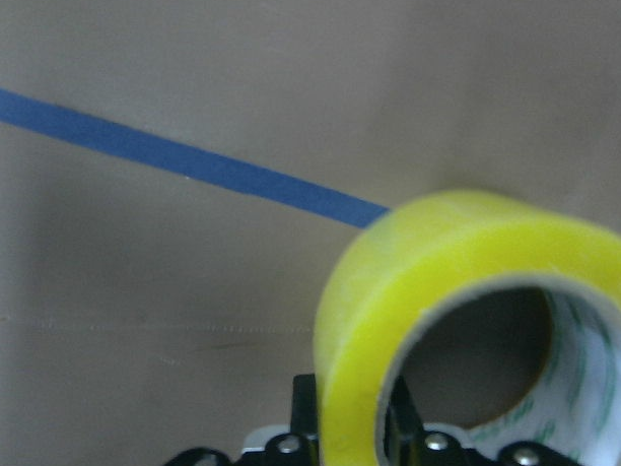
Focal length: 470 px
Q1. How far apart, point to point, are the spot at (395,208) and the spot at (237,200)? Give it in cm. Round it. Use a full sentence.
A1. The direct distance between the spot at (395,208) and the spot at (237,200) works out to 6 cm.

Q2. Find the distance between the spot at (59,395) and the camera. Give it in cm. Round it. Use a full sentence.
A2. Seen from the camera, the spot at (59,395) lies at a depth of 17 cm.

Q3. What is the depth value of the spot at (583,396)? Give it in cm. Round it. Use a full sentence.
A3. The camera is separated from the spot at (583,396) by 16 cm.

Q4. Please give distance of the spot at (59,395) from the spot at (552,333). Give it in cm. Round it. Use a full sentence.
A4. Going straight from the spot at (59,395) to the spot at (552,333) covers 19 cm.

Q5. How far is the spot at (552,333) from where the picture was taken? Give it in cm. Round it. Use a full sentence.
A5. The estimated depth of the spot at (552,333) from the camera is 18 cm.

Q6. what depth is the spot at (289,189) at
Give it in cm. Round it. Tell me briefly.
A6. The camera depth at the spot at (289,189) is 16 cm.

